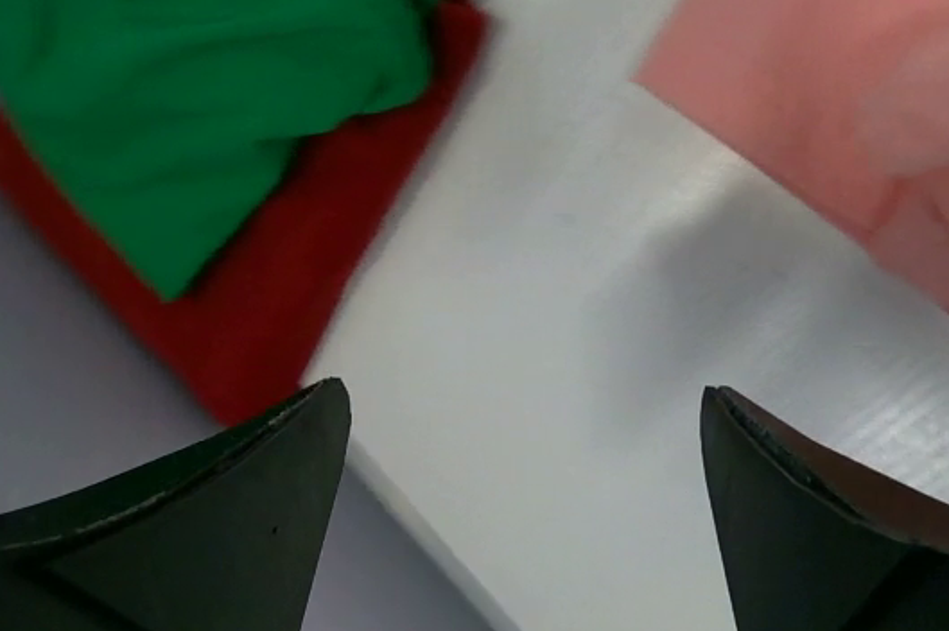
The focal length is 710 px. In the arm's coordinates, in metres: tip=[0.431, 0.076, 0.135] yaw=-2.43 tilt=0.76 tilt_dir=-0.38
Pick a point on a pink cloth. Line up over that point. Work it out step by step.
Pink cloth: pixel (905, 47)
Spot straight below the gripper: (675, 296)
Offset right in the image ≈ 0.069 m
Offset up in the image ≈ 0.085 m
Image right, in the arm's axes = (cos(yaw), sin(yaw)) = (cos(-2.43), sin(-2.43)) = (-0.757, -0.653)
Image up, in the arm's axes = (-sin(yaw), cos(yaw)) = (0.653, -0.757)
Move = offset right × image right + offset up × image up = 0.069 × (-0.757, -0.653) + 0.085 × (0.653, -0.757) = (0.003, -0.109) m
Target = tip + move = (0.431, 0.076) + (0.003, -0.109) = (0.434, -0.033) m
Length of the move = √(0.003² + (-0.109)²) = 0.109 m
Already lined up (within 0.02 m)? 0.109 ≥ 0.02, so no
